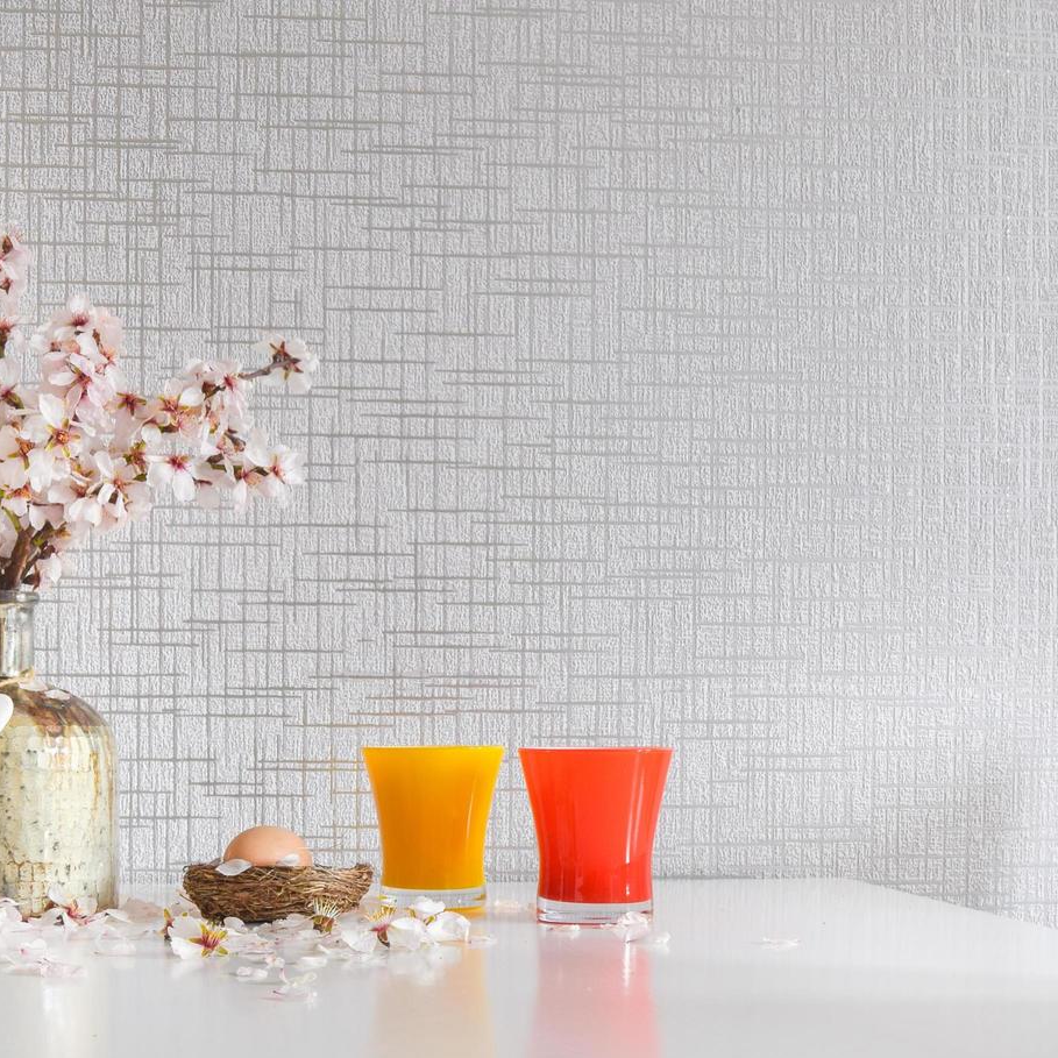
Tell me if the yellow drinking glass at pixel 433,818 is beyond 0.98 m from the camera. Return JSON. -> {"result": true}
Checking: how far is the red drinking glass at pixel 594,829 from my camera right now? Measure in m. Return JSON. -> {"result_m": 1.36}
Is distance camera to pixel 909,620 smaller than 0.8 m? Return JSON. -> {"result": false}
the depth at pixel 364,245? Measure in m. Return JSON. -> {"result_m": 1.62}
